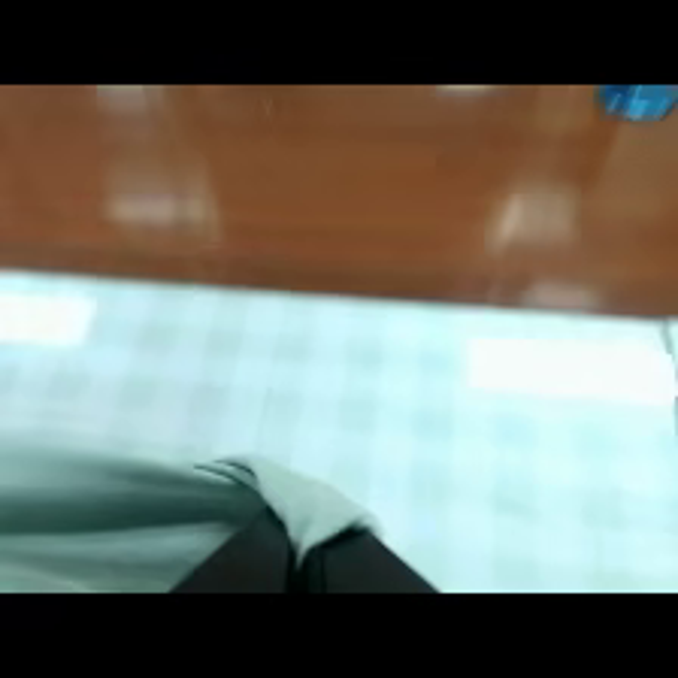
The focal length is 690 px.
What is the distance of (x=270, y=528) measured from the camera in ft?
0.538
